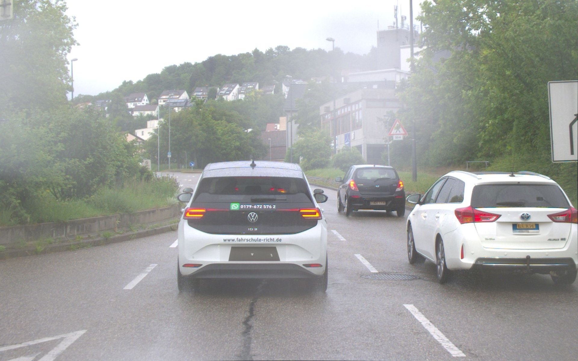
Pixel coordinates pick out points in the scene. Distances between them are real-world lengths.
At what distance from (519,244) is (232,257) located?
3413mm

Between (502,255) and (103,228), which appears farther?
(103,228)

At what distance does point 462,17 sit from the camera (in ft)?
117

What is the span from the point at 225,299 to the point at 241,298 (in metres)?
0.22

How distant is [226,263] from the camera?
11.2m

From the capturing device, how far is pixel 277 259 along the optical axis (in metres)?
11.2

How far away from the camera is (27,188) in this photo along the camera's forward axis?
677 inches

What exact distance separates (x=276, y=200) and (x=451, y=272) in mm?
2910

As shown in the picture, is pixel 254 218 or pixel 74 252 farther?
pixel 74 252

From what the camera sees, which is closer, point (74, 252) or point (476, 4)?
point (74, 252)

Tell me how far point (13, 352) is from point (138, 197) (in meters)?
14.9

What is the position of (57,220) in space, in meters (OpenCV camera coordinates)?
(-3.97, 0.75, 17.86)

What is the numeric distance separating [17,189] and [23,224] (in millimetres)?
610

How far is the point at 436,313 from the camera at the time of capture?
10623 millimetres

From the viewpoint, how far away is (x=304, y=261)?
1127 centimetres

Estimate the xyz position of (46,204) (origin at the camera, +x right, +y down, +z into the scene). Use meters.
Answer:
(-4.26, 0.49, 18.29)

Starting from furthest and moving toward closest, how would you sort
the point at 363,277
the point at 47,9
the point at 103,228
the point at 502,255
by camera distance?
the point at 47,9
the point at 103,228
the point at 363,277
the point at 502,255

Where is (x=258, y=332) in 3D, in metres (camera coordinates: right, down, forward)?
(-0.26, 1.40, 9.29)

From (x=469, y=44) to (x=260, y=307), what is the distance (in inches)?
1100

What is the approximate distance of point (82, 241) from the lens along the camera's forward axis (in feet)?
57.4

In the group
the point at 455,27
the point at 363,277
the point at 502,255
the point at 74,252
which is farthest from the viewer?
the point at 455,27

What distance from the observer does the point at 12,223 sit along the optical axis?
16756 millimetres

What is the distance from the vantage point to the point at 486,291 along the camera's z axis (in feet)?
40.1
